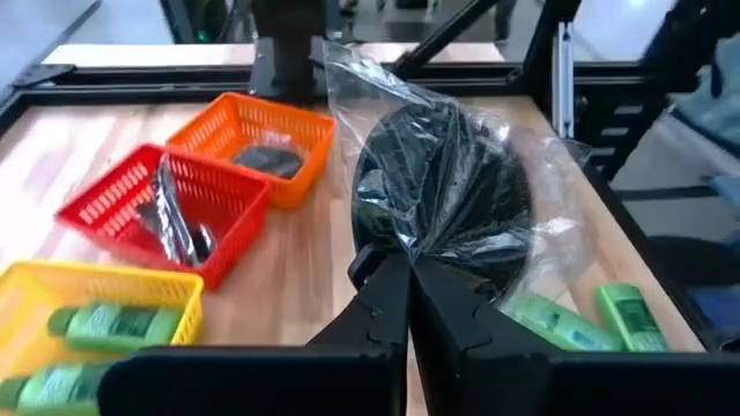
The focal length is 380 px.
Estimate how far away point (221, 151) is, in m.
0.459
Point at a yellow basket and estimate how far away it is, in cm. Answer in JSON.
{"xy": [44, 287], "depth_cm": 30.4}
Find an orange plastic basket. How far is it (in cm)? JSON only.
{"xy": [229, 126], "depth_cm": 46.9}
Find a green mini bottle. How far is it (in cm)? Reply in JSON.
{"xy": [628, 319], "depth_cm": 31.6}
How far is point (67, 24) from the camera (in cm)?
273.5
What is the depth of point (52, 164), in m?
0.454
